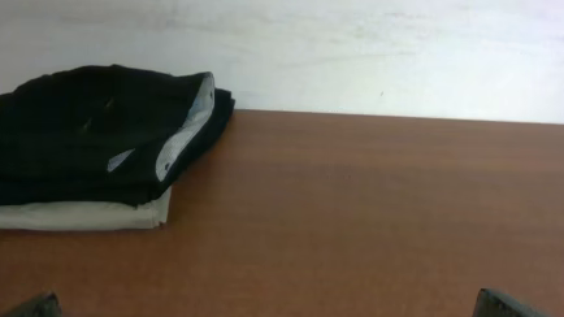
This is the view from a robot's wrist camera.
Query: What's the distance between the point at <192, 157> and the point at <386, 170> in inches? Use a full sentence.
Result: The point at <192, 157> and the point at <386, 170> are 8.7 inches apart.
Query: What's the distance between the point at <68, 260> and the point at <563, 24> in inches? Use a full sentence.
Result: The point at <68, 260> and the point at <563, 24> are 25.5 inches apart.
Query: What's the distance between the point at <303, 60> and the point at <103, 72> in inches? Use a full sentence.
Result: The point at <303, 60> and the point at <103, 72> are 10.7 inches apart.
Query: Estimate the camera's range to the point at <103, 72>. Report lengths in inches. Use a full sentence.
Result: From where the picture was taken, the point at <103, 72> is about 22.0 inches away.
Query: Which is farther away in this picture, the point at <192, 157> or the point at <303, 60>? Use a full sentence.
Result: Of the two, the point at <192, 157> and the point at <303, 60>, the farther is the point at <303, 60>.
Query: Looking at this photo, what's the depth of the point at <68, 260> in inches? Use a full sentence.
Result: From the viewpoint of this photo, the point at <68, 260> is 13.2 inches away.
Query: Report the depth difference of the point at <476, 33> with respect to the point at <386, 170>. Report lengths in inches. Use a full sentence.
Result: Compared with the point at <386, 170>, the point at <476, 33> is farther from the lens by 3.2 inches.
